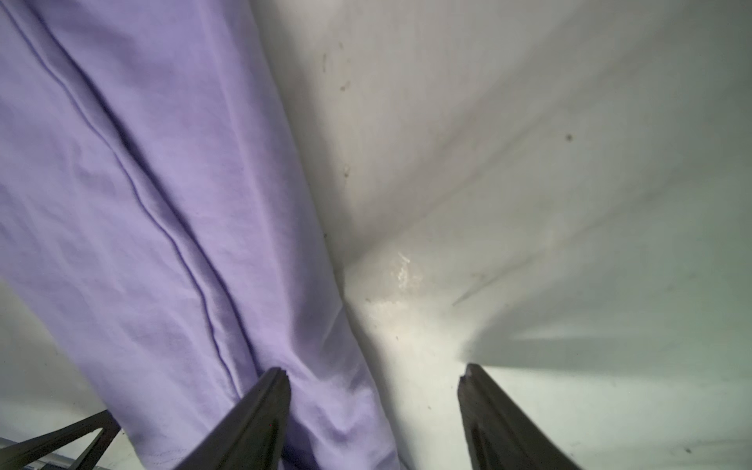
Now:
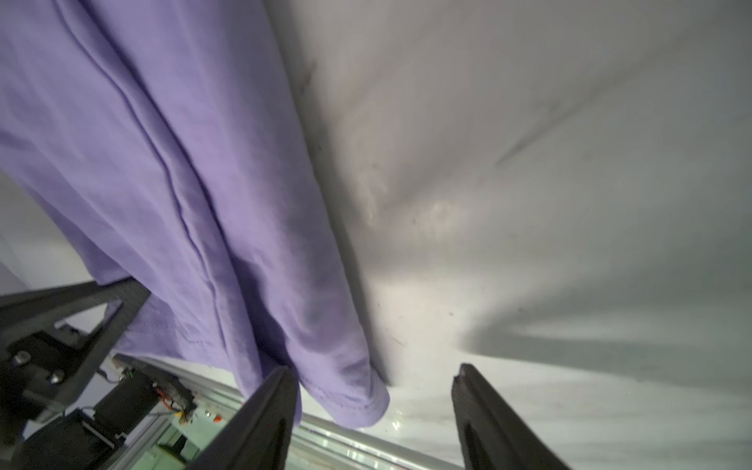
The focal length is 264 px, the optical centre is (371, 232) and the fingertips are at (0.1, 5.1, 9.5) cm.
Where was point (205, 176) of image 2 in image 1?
[237, 301]
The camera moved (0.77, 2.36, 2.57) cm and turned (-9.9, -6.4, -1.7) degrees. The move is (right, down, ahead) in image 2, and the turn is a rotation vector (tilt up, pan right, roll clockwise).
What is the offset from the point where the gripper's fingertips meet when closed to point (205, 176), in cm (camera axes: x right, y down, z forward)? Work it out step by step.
In image 1: (237, 301)
Lens distortion: small, but non-square pixels can throw off triangulation
Depth ~ 8.6 cm
Right of the camera = (x - centre x) * depth / focal length = (205 - 371) * 8.6 / 264 = -5.4 cm
Down from the camera = (y - centre y) * depth / focal length = (176 - 232) * 8.6 / 264 = -1.8 cm
From the fingertips = (right, down, depth) - fingertips = (-5.4, -1.8, 8.6) - (0.1, 5.1, 9.5) = (-5.5, -6.9, -0.9) cm
Between the fingers? no
